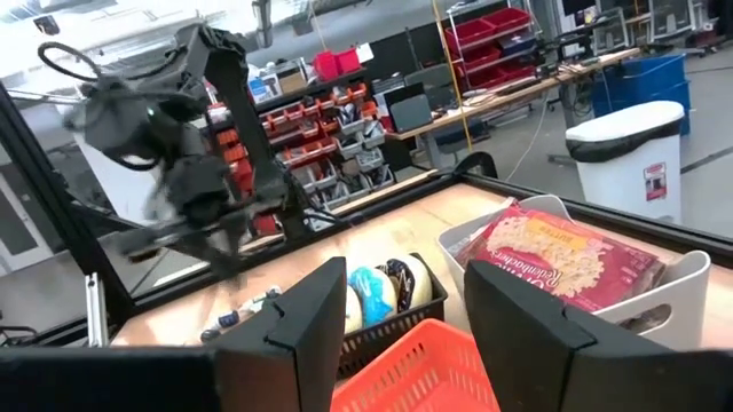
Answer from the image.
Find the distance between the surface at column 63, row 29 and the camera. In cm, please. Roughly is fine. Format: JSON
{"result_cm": 369}

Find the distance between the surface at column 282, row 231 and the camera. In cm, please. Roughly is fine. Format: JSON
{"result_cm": 74}

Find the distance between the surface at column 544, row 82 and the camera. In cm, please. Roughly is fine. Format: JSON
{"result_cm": 238}

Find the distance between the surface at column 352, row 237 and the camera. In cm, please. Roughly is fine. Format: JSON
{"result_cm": 69}

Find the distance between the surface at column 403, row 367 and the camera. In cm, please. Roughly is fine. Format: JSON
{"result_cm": 28}

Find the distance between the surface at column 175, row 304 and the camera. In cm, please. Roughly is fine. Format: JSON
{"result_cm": 67}

